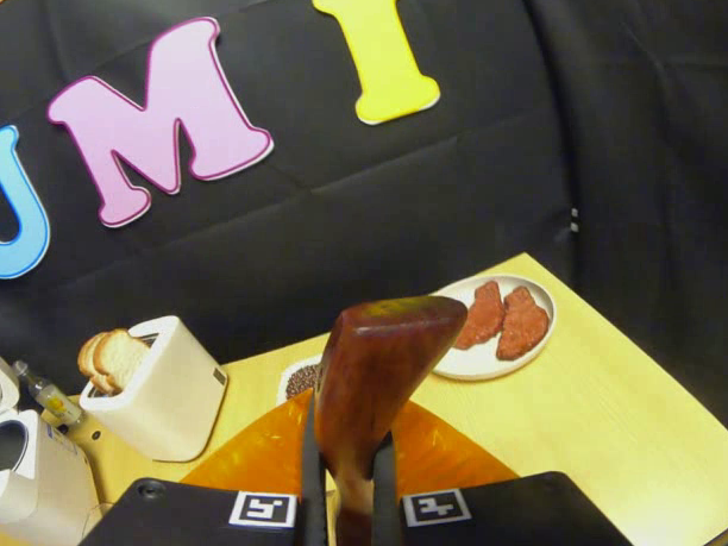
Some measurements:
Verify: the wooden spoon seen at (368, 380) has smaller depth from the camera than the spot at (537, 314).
Yes
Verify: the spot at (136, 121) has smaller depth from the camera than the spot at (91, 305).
Yes
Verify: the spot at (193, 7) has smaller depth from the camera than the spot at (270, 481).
No
